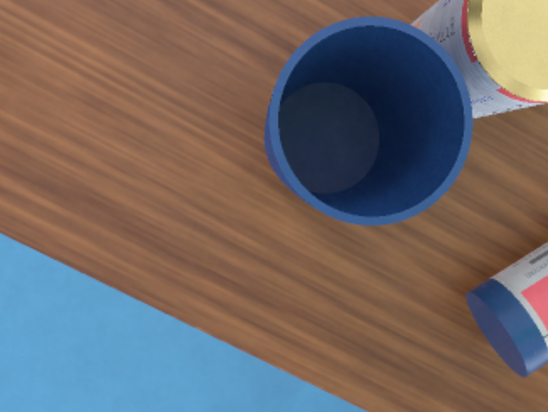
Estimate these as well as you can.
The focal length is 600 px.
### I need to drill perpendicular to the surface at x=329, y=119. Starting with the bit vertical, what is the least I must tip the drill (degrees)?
0

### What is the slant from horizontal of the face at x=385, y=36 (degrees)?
89

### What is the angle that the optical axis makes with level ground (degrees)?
85

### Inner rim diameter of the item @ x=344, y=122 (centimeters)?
7

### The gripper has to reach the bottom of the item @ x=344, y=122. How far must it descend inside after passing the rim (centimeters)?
12

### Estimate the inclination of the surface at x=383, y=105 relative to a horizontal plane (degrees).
88

